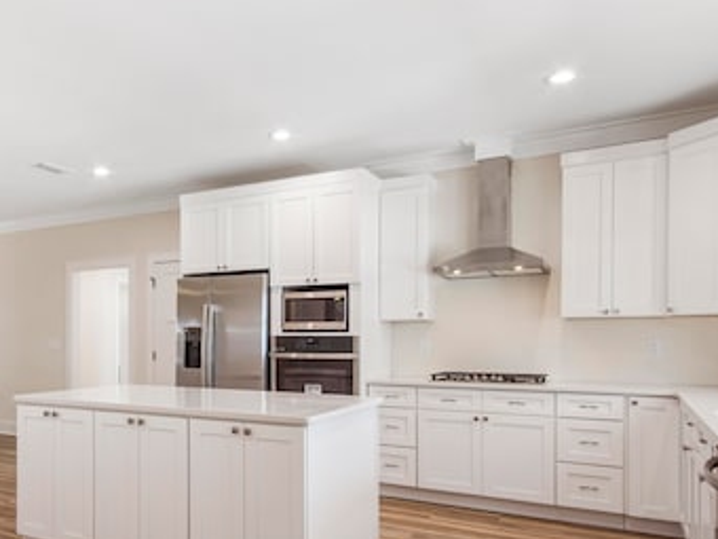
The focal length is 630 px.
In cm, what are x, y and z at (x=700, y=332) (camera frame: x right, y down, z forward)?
(219, 44, 467)

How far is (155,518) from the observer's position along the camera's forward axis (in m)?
2.85

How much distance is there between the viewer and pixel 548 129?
4796 mm

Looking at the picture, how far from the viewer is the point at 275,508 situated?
8.65ft

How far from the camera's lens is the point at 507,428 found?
4470 mm

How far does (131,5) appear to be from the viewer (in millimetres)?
2611

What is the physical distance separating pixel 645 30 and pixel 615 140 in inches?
61.4

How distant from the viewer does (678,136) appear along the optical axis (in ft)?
14.4

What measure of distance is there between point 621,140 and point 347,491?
320 centimetres

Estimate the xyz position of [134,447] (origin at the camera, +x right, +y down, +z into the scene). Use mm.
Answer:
(-1108, 877, 2912)

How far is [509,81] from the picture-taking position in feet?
12.6

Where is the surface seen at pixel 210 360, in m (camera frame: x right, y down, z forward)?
(-1.29, 0.78, 5.26)

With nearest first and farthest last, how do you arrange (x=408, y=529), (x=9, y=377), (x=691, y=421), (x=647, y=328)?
(x=691, y=421) → (x=408, y=529) → (x=647, y=328) → (x=9, y=377)

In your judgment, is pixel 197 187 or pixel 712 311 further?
pixel 197 187

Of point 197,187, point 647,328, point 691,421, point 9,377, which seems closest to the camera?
point 691,421

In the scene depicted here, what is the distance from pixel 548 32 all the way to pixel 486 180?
180cm

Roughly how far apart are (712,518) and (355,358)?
2.65m

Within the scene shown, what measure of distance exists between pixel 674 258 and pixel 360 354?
6.90 feet

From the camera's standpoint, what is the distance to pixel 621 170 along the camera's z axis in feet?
15.2

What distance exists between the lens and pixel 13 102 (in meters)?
3.54

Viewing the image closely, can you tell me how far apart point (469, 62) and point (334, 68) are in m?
0.70

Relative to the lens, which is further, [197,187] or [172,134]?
[197,187]

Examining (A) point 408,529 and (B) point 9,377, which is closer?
(A) point 408,529
